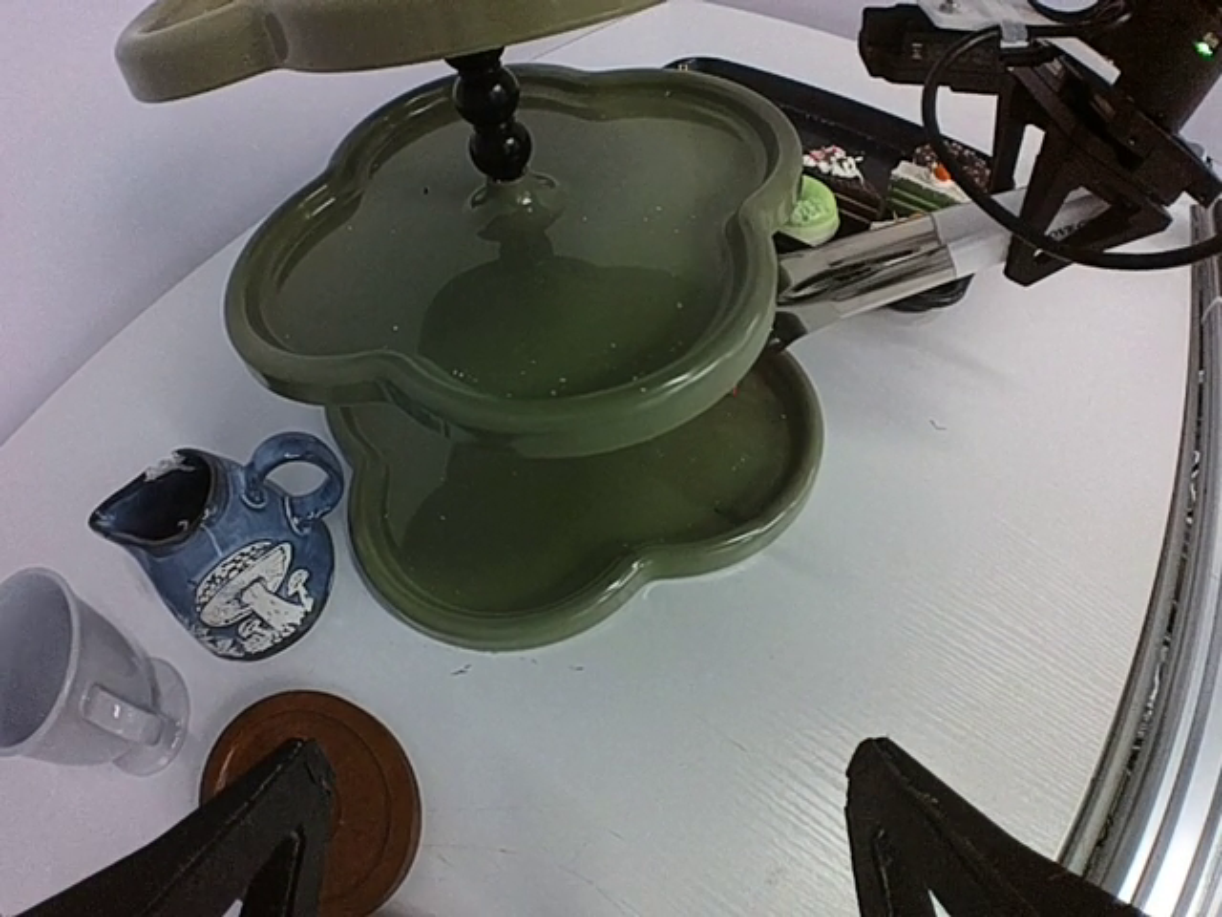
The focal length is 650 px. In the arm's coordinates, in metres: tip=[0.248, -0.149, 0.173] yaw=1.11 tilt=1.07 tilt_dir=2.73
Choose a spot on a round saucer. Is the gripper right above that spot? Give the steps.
Round saucer: pixel (365, 784)
Spot straight below the gripper: (626, 826)
Error right in the image ~ -0.112 m
Error up in the image ~ 0.011 m
Image right, in the arm's axes = (cos(yaw), sin(yaw)) = (cos(1.11), sin(1.11)) = (0.445, 0.896)
Image up, in the arm's axes = (-sin(yaw), cos(yaw)) = (-0.896, 0.445)
Move = error right * image right + error up * image up = -0.112 * (0.445, 0.896) + 0.011 * (-0.896, 0.445) = (-0.060, -0.095) m
Target = tip + move = (0.248, -0.149) + (-0.060, -0.095) = (0.188, -0.244) m
Distance to move = sqrt((-0.060)**2 + (-0.095)**2) = 0.112 m
Lined up (within 0.02 m)? 0.112 >= 0.02, so no
